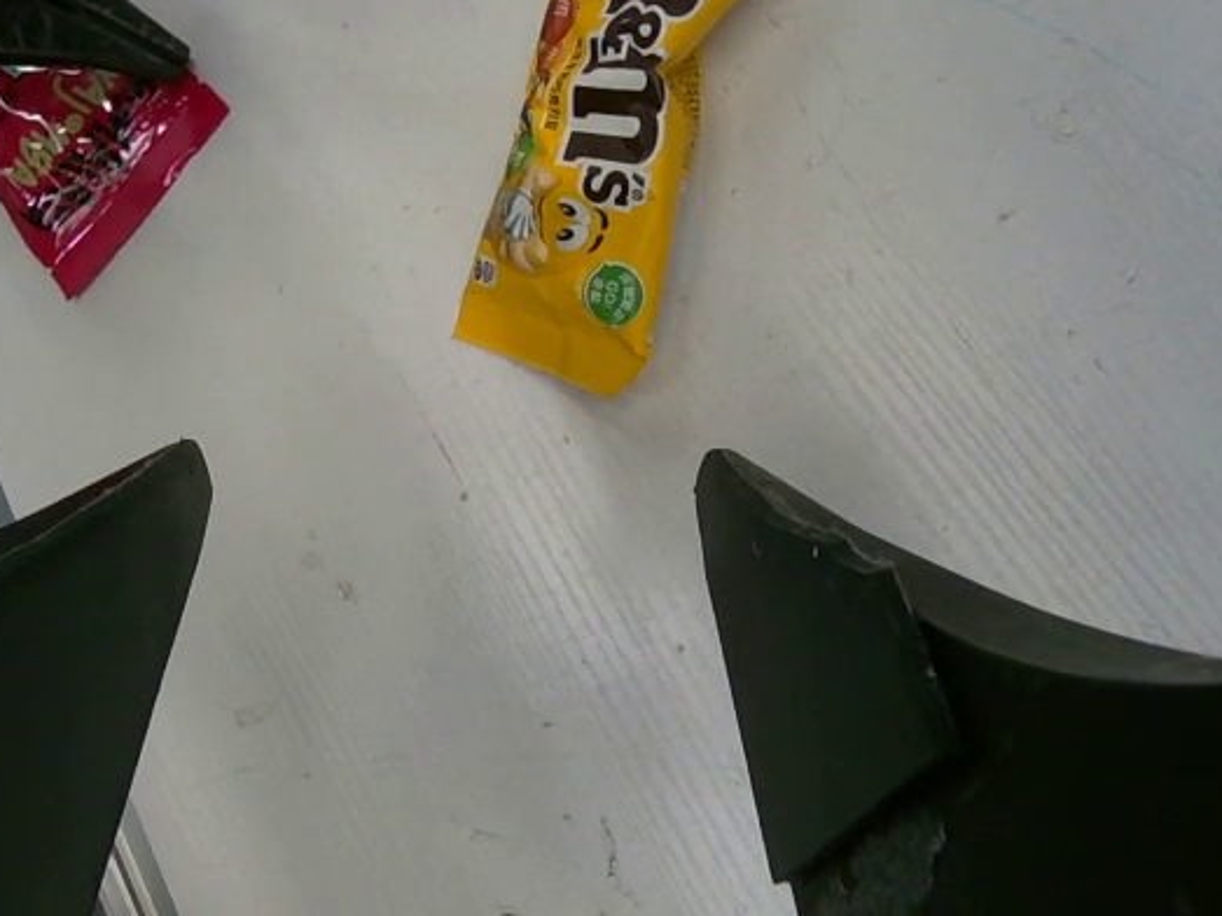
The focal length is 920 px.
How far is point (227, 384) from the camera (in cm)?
29.6
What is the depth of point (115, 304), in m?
0.315
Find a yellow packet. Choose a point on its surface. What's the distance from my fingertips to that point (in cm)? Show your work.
Where the fingertips would meet: at (450, 471), depth ≈ 14.9 cm
Yellow packet: at (568, 267), depth ≈ 23.5 cm
Forward = object depth - fingertip depth = 23.5 - 14.9 = 8.6 cm
Right of the fingertips ≈ 2.7 cm
Down from the fingertips ≈ -4.3 cm
Straight-line distance = sqrt(forward^2 + right^2 + down^2) = sqrt(8.6^2 + 2.7^2 + (-4.3)^2) = 10.0 cm
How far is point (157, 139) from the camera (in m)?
0.302
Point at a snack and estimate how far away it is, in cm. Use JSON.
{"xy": [80, 150], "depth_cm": 30.9}
